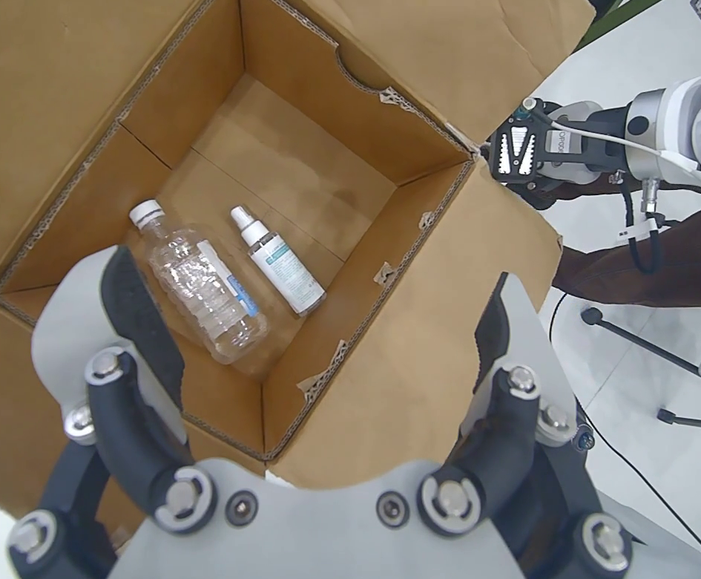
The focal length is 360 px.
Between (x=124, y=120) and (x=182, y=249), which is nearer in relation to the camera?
(x=124, y=120)

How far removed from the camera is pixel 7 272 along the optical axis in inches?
8.30

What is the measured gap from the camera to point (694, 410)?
1529 mm

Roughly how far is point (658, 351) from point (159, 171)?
4.805ft

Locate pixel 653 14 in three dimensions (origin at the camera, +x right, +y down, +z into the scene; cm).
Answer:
(123.8, -110.4, 132.4)

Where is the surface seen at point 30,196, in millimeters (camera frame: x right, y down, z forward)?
(-204, -58, 198)

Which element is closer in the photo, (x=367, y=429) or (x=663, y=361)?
(x=367, y=429)

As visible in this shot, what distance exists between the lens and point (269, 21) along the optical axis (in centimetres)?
26.6

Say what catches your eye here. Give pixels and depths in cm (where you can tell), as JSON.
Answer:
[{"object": "smaller white spray bottle", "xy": [280, 272], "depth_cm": 38.0}, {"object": "clear plastic bottle", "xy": [199, 294]}]

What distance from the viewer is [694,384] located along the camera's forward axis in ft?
4.983

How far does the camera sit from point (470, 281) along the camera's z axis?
0.279m

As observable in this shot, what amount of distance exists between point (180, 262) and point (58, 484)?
0.295 metres

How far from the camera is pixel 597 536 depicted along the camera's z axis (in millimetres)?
70

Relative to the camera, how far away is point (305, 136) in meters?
0.403

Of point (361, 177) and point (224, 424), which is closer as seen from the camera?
point (224, 424)

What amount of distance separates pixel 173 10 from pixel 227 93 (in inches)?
6.73

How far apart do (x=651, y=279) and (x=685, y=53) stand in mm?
1369

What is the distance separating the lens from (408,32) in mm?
244
